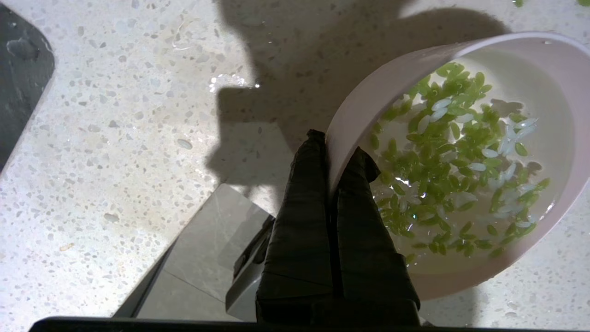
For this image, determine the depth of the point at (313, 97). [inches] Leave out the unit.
6.3
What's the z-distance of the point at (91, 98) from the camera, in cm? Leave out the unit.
15.4
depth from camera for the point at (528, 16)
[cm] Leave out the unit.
15.1
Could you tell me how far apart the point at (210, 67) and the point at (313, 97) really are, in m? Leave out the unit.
0.055
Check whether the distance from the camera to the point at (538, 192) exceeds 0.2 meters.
no
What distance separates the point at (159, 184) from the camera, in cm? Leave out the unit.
17.6
